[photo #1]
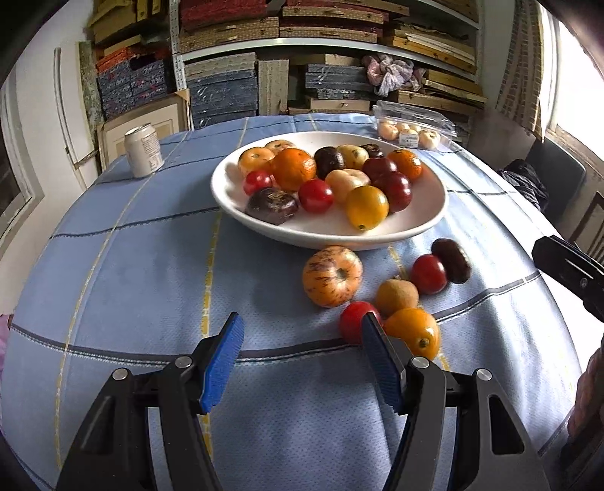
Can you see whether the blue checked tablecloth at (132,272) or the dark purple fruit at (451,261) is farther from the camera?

blue checked tablecloth

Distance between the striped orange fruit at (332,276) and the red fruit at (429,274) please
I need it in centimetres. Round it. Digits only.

8

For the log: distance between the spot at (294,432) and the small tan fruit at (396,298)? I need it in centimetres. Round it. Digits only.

10

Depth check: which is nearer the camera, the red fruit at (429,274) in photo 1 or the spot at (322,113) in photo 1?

red fruit at (429,274) in photo 1

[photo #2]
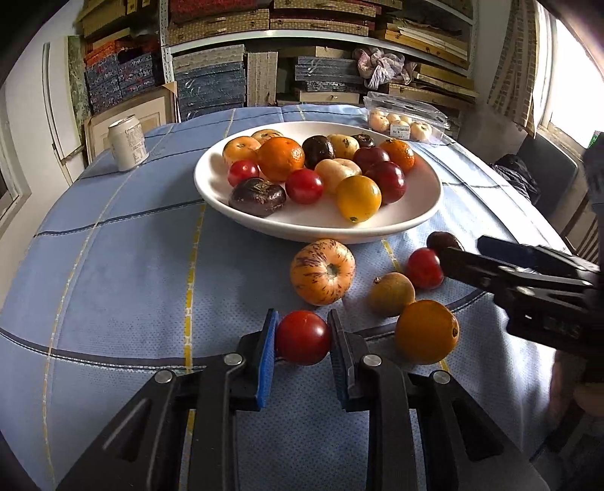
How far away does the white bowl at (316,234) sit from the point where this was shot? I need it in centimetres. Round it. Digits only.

14

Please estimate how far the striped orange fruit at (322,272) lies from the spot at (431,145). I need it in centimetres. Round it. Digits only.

43

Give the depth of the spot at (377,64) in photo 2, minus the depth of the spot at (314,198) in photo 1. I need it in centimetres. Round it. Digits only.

69

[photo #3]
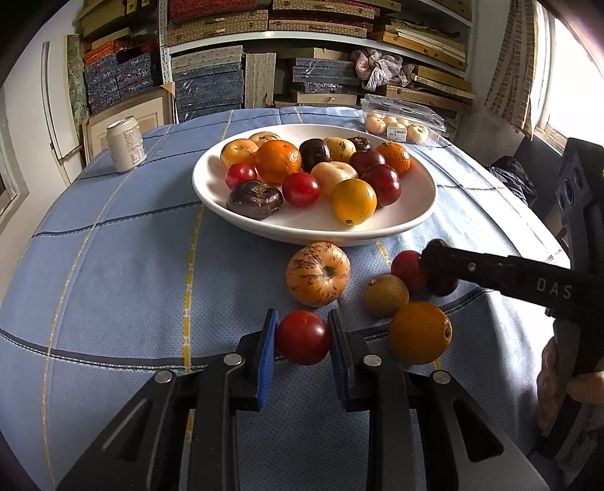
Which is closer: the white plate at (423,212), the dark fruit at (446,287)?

dark fruit

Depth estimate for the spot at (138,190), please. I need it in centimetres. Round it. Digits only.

25

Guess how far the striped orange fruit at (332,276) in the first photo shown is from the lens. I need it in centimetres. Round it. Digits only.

14

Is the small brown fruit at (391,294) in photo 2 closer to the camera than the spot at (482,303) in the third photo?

Yep

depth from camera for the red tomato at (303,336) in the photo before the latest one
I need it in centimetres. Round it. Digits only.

10

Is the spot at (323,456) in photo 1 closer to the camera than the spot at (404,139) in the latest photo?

Yep

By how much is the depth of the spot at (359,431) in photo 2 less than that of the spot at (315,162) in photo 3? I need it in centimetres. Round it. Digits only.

13

